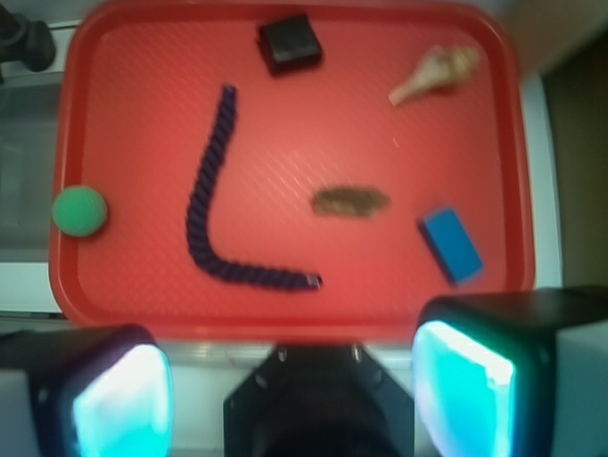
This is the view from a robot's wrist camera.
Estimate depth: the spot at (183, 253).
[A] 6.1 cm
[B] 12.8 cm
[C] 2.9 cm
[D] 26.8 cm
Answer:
[D] 26.8 cm
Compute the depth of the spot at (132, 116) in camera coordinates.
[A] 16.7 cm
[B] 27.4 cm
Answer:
[B] 27.4 cm
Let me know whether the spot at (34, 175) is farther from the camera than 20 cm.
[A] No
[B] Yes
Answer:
[B] Yes
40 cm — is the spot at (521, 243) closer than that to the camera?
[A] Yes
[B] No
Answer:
[A] Yes
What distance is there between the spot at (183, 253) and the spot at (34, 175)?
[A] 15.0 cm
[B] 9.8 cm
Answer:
[A] 15.0 cm
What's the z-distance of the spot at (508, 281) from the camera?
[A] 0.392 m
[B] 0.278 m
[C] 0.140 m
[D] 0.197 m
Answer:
[B] 0.278 m
